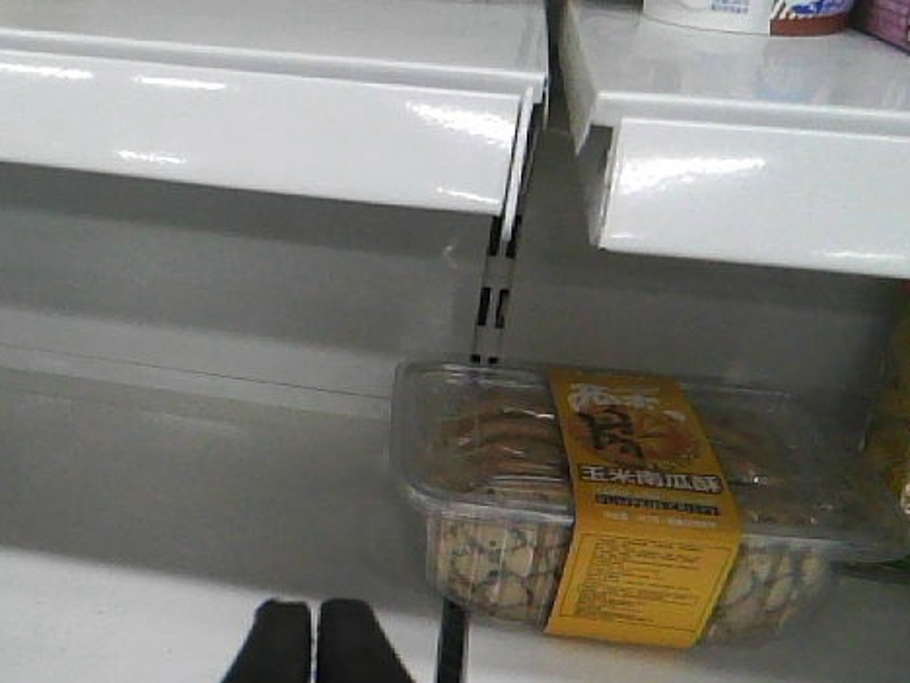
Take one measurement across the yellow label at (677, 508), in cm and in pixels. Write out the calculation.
Actual size ≈ 7.3 cm
Endpoints: (576, 507), (735, 509)
Apparent size = √((735 - 576)² + (509 - 507)²) = 159 px
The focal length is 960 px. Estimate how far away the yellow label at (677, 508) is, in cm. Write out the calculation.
Depth = focal length × actual size / apparent size = 960 × 7.3 / 159 = 44.1 cm
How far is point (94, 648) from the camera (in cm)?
48.1
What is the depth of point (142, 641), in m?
0.486
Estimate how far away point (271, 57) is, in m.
0.247
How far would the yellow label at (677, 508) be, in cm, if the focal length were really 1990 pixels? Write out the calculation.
Depth = focal length × actual size / apparent size = 1990 × 7.3 / 159 = 91.4 cm
